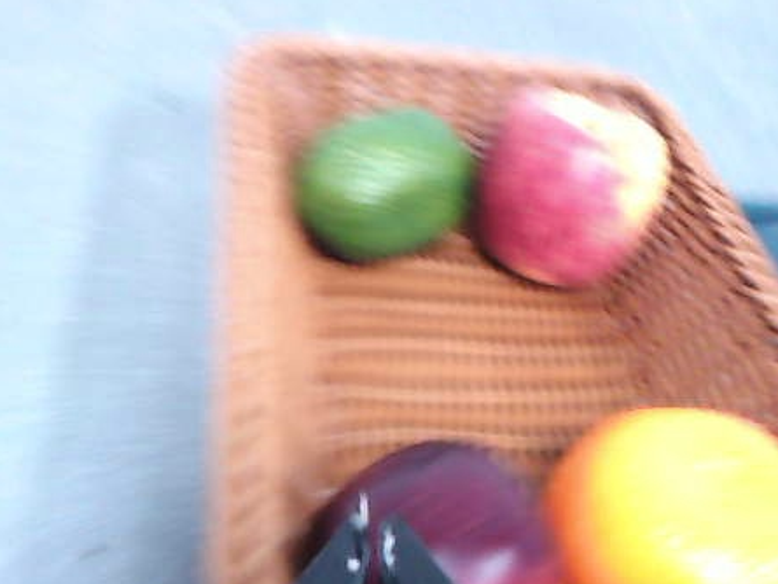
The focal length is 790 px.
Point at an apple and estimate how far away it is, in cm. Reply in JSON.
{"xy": [574, 177], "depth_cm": 29.6}
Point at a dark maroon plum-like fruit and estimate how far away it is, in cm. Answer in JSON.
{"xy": [453, 492], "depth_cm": 19.7}
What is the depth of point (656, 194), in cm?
31.3
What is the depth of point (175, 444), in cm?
27.8
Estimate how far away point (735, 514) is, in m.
0.21
